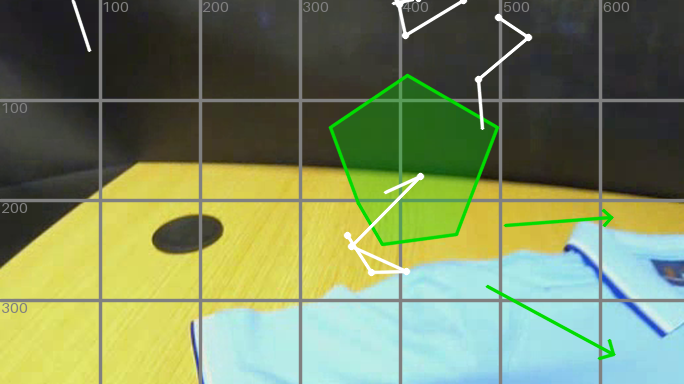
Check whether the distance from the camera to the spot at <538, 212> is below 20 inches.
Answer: Yep
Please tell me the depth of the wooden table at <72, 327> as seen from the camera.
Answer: 7.1 inches
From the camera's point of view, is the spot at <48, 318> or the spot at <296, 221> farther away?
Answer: The spot at <296, 221>
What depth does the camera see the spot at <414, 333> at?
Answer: 7.4 inches
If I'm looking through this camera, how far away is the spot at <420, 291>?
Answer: 8.4 inches
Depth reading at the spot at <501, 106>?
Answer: 12.4 inches
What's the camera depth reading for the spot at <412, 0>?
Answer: 10.9 inches
